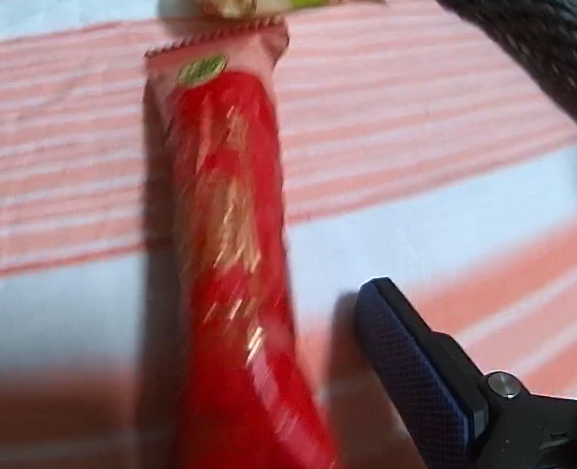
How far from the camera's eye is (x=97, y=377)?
0.098 meters

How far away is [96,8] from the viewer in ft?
0.453

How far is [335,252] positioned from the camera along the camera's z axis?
0.409 ft

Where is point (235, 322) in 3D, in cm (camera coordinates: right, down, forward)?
(-0.9, 1.6, 8.5)

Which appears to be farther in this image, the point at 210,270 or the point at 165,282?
the point at 165,282

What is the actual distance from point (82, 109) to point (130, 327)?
0.064 metres

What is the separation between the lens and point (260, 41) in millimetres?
115

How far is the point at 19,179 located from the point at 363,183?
95 mm

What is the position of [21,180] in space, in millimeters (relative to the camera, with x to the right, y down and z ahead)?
(-69, -13, 110)

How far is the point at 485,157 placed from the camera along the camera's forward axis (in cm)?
15.1

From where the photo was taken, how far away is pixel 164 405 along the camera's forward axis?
100mm

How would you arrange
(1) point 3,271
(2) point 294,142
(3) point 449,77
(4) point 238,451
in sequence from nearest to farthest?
(4) point 238,451, (1) point 3,271, (2) point 294,142, (3) point 449,77

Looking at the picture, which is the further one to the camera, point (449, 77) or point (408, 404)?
point (449, 77)

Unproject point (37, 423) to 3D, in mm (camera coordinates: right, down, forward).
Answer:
(-52, 45, 90)

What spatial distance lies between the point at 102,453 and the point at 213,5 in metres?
0.129

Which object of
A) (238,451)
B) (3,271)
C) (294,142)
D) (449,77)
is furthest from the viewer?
(449,77)

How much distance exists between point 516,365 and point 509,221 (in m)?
0.045

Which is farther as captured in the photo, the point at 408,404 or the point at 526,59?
the point at 526,59

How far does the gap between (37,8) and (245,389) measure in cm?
14.0

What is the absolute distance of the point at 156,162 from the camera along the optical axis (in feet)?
0.399

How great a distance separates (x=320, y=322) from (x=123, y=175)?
2.47 inches

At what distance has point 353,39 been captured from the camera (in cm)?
15.9

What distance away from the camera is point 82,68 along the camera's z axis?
0.128 metres
